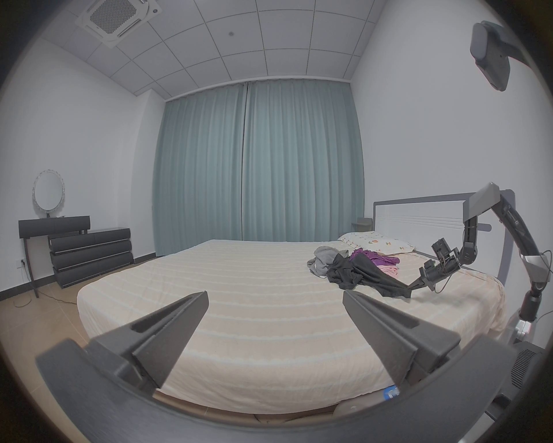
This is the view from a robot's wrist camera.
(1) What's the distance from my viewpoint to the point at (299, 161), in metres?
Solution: About 1.915 metres.
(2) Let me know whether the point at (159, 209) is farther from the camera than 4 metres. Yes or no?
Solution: No.
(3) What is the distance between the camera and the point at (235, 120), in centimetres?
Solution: About 192.7 centimetres.
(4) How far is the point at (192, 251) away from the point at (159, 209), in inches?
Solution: About 61.8 inches.
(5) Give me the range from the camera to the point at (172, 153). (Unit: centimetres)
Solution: About 202.2 centimetres.
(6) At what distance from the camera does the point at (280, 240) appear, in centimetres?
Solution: About 198.8 centimetres.
